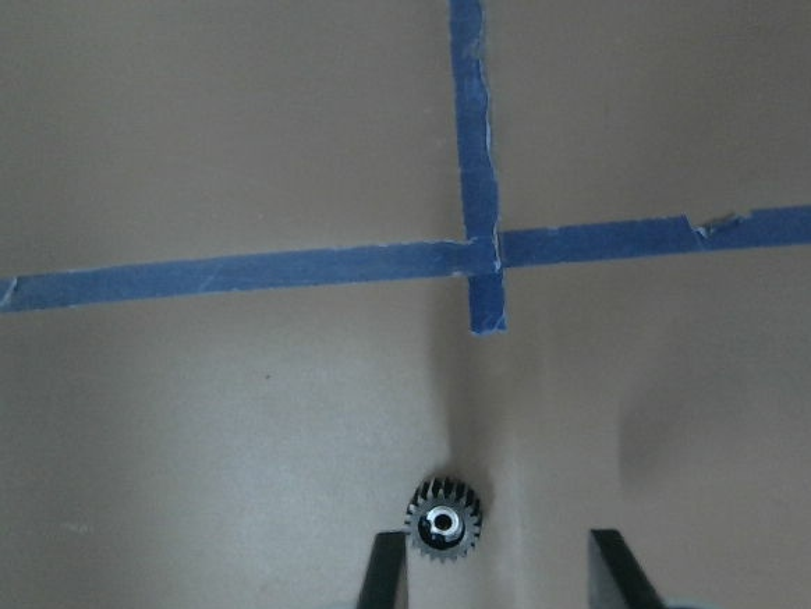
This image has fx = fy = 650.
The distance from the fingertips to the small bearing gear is 2.7cm.
